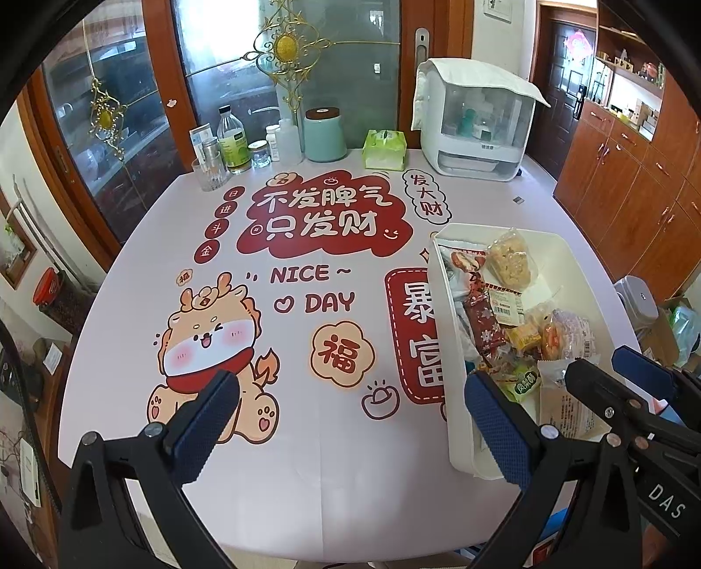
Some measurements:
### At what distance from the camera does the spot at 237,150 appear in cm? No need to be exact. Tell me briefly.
59 centimetres from the camera.

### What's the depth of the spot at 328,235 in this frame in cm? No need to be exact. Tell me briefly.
Somewhere near 47 centimetres.

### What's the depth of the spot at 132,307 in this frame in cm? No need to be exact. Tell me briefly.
39 centimetres from the camera.

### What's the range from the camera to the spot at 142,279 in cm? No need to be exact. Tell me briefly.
Around 43 centimetres.

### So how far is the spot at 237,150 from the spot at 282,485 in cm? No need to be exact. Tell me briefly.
Best guess: 73 centimetres.

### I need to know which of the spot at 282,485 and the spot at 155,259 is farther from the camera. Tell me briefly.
Probably the spot at 155,259.

